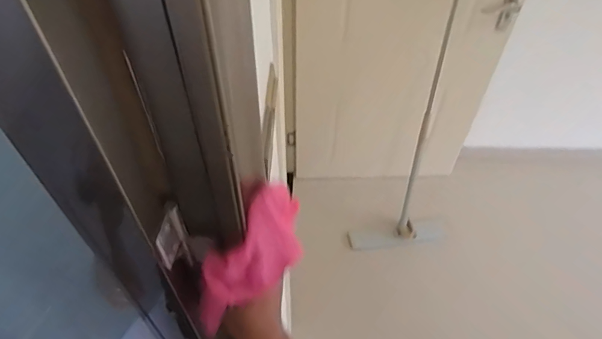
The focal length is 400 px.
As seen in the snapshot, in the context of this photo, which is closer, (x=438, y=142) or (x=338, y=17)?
(x=338, y=17)

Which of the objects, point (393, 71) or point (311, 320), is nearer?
point (393, 71)

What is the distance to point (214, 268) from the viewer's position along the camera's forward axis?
15.07 inches

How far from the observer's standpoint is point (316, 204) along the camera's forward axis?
1.94 m

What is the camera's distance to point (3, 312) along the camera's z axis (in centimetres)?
149.2

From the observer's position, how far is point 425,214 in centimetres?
192.9

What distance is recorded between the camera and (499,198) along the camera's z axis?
5.510 ft

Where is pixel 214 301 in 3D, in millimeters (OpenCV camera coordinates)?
(-86, 130, 402)

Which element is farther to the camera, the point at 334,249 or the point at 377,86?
the point at 334,249

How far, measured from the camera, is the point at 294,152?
75.76 inches

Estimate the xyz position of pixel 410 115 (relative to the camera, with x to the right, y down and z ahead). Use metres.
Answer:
(0.424, -0.214, 1.605)

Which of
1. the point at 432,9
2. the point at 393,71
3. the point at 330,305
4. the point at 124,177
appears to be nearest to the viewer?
the point at 124,177

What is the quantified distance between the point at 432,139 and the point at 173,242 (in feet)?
5.47

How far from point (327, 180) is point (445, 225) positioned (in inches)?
21.11

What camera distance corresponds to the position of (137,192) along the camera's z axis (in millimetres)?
334

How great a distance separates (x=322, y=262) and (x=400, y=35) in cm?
103.9

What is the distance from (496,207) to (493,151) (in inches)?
18.10

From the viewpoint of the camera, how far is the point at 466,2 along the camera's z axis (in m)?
1.40

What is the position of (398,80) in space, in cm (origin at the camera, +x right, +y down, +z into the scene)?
(36.6, -34.0, 154.6)

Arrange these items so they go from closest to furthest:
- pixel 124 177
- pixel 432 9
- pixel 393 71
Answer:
pixel 124 177
pixel 432 9
pixel 393 71

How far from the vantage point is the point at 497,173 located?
182.1 cm

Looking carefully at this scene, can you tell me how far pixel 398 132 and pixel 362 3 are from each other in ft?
1.76

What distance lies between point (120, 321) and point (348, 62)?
4.348ft
